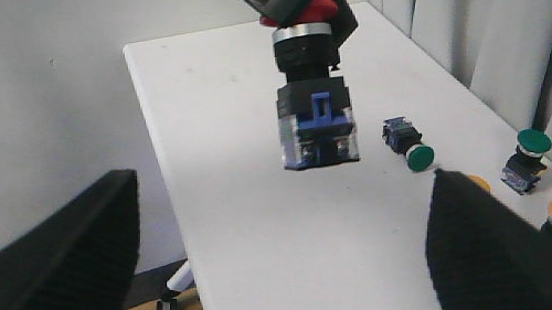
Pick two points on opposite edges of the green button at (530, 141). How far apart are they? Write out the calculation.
Physical size ≈ 3.8 cm
Edge pixels: (518, 141), (551, 141)
Apparent size = 551 - 518 = 33 px
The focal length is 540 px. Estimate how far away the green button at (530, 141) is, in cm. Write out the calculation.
Distance = focal length · physical size / apparent size = 540 · 3.8 / 33 = 62.2 cm
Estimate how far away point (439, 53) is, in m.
0.92
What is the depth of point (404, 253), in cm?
61.4
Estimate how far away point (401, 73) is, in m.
0.90
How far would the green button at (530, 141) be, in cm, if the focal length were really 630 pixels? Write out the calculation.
Distance = focal length · physical size / apparent size = 630 · 3.8 / 33 = 72.5 cm
